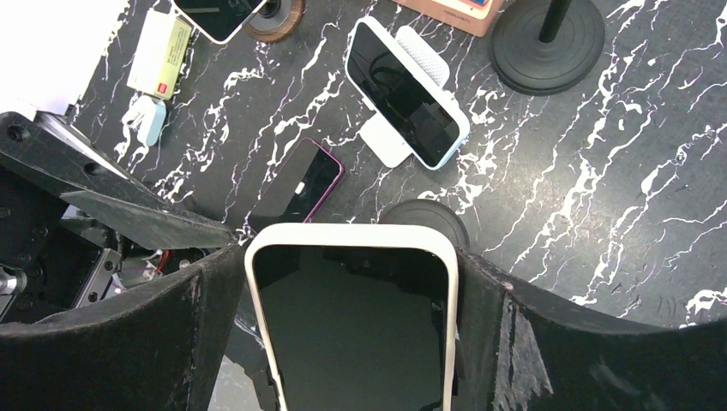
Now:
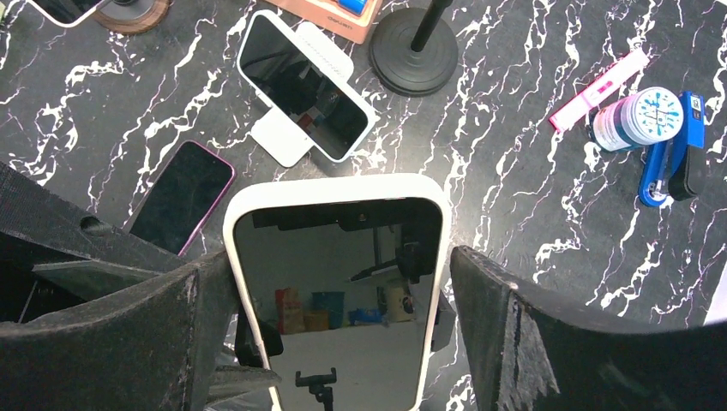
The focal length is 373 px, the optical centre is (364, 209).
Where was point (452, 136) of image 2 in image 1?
[583, 143]
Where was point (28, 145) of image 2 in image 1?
[198, 138]
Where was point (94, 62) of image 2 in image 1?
[244, 69]
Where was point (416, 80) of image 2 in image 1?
[541, 77]
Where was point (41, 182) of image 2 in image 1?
[203, 168]
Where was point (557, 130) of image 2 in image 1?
out of view
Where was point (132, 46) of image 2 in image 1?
[271, 53]
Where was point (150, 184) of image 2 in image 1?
[275, 175]
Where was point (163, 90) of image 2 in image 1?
[291, 91]
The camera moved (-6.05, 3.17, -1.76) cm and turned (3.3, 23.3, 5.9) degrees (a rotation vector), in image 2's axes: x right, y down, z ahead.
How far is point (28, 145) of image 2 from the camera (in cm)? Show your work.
In image 1: (198, 138)
Lens distortion: small
Corrected for the turn = (198, 138) rotated by (-3.3, -23.3, -5.9) degrees = (-45, 172)
Disparity in x = -45 - 28 = -73 px
Pixels from centre = -45 - 364 = -409 px
Depth = (focal length * move right - pixels from centre * move ahead) / disparity = (373 * (-6.05) - (-409) * (-1.76)) / (-73) = (-2256.65 - 719.84) / (-73) = -2976.49 / (-73) = 40.8 cm
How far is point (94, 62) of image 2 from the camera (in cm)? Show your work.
In image 1: (244, 69)
Lens distortion: small
Corrected for the turn = (244, 69) rotated by (-3.3, -23.3, -5.9) degrees = (26, 84)
Disparity in x = 26 - 94 = -68 px
Pixels from centre = 26 - 364 = -338 px
Depth = (focal length * move right - pixels from centre * move ahead) / disparity = (373 * (-6.05) - (-338) * (-1.76)) / (-68) = (-2256.65 - 594.88) / (-68) = -2851.53 / (-68) = 41.9 cm
